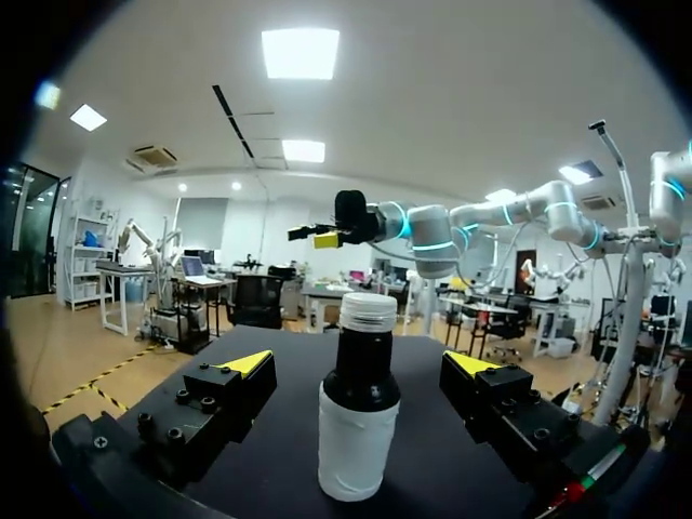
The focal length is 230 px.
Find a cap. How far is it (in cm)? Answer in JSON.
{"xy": [366, 313], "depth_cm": 14.4}
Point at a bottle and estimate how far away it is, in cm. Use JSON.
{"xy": [359, 394], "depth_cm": 13.7}
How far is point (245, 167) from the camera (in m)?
3.197
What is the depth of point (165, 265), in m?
1.997
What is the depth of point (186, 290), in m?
1.955
